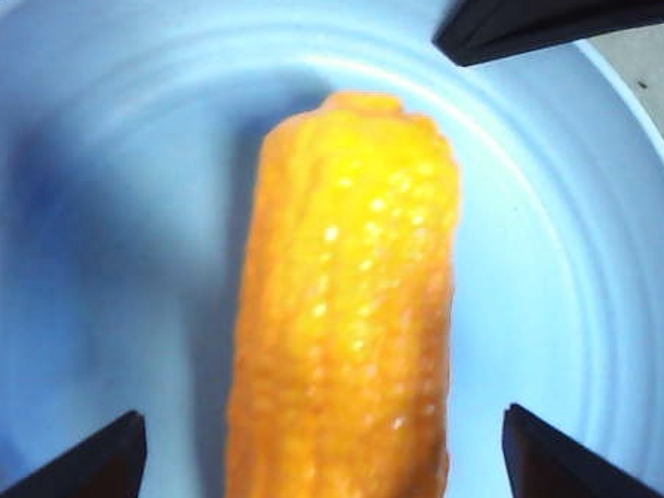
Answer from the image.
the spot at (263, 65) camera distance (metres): 0.18
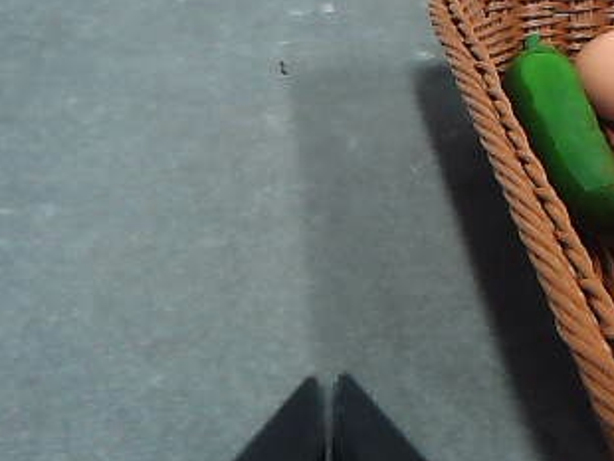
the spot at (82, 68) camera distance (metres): 0.47
